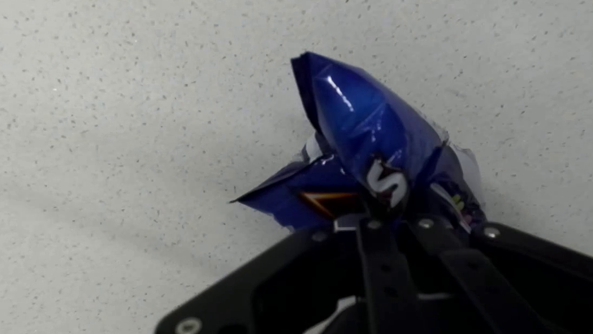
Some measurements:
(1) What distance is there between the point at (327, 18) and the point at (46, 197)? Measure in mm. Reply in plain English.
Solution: They're about 276 mm apart.
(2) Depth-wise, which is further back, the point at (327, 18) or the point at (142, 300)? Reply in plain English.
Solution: That's the point at (142, 300).
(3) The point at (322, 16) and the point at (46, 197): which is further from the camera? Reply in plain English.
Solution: I think the point at (46, 197).
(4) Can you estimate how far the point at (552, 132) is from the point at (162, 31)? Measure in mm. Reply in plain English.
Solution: Best guess: 321 mm.
